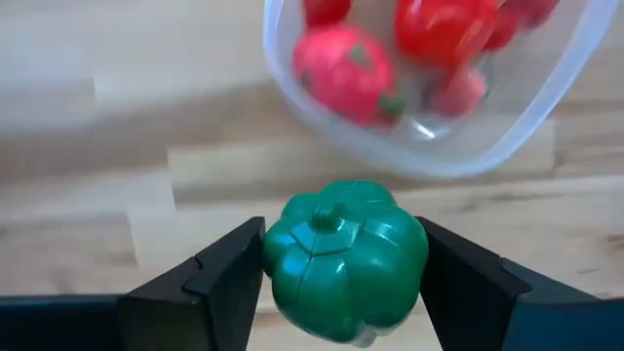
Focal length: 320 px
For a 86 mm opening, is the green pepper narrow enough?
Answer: yes
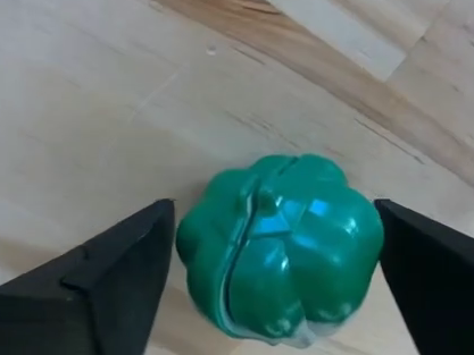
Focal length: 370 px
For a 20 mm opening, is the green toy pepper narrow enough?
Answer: no
